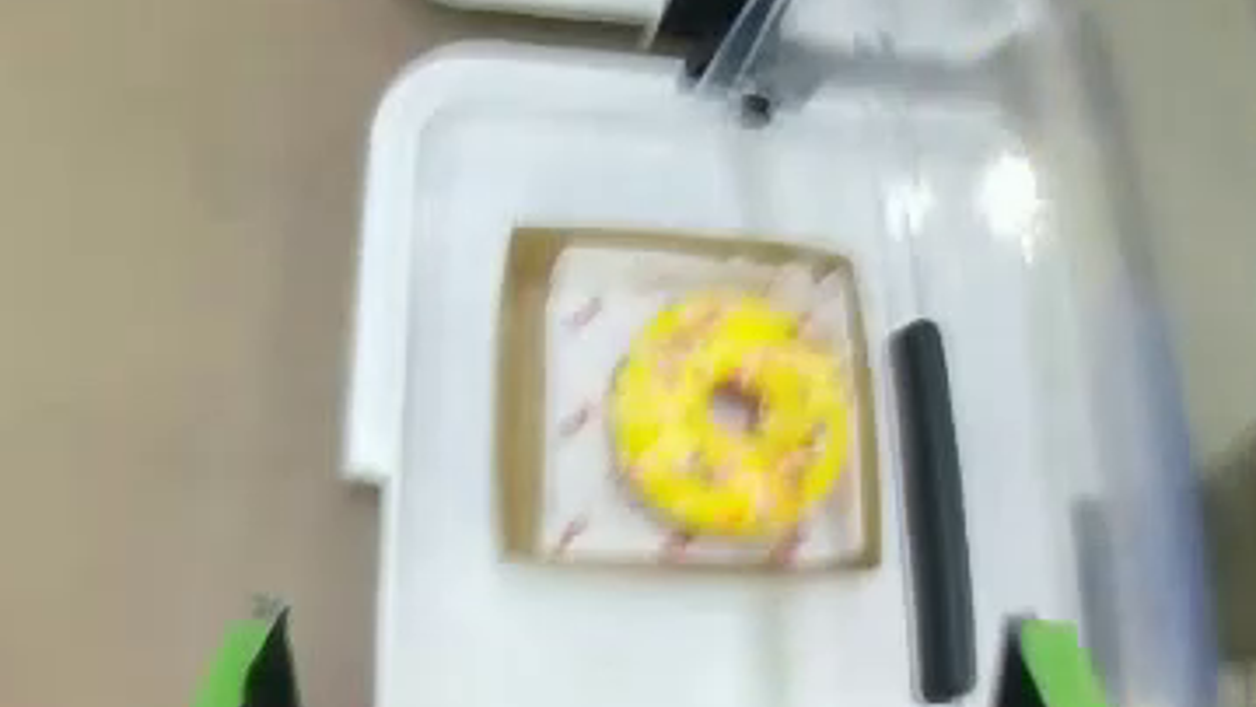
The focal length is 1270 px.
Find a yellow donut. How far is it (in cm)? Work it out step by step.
Location: (739, 474)
Endpoints: (643, 334), (814, 504)
Apparent size = √((814 - 643)² + (504 - 334)²) = 241 px
Physical size ≈ 9.0 cm
Depth = focal length × physical size / apparent size = 1270 × 9.0 / 241 = 47.4 cm
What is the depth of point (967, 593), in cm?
28.1
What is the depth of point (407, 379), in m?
0.48
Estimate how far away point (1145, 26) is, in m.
1.83
